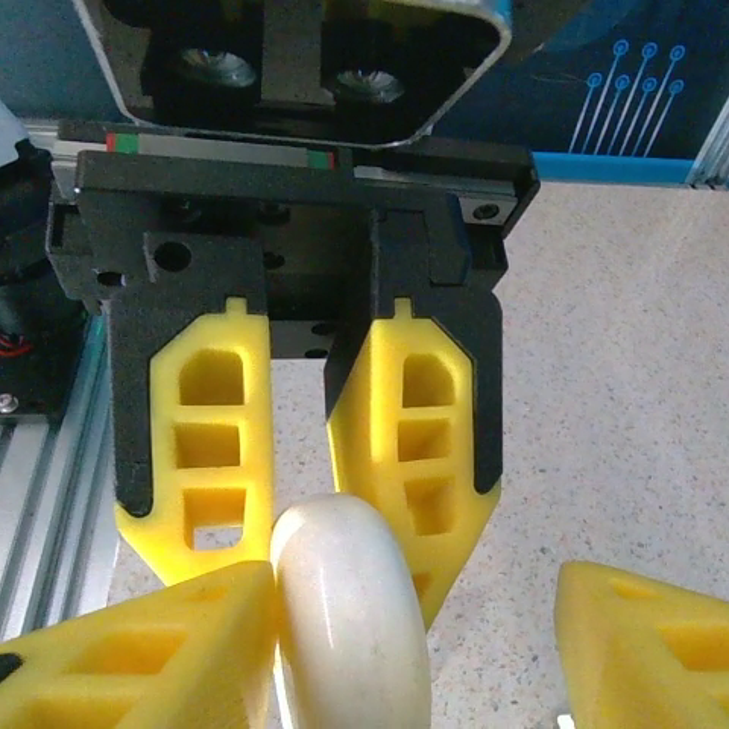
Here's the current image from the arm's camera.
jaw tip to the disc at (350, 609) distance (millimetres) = 16
